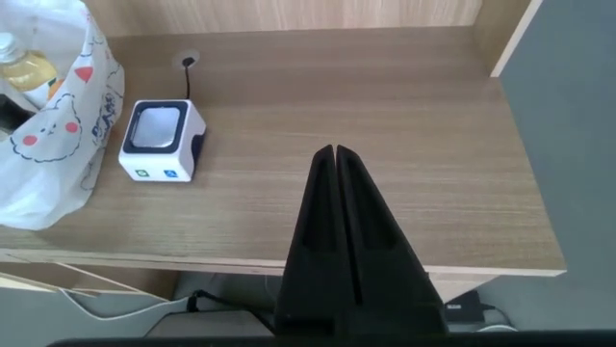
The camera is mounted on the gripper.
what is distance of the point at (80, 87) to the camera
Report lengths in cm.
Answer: 42.2 cm.
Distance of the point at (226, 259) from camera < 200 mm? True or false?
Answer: false
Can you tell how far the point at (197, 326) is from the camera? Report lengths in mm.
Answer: It's about 915 mm away.
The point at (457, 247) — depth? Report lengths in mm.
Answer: The depth is 371 mm.
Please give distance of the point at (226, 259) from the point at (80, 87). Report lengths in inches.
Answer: Roughly 12.1 in.
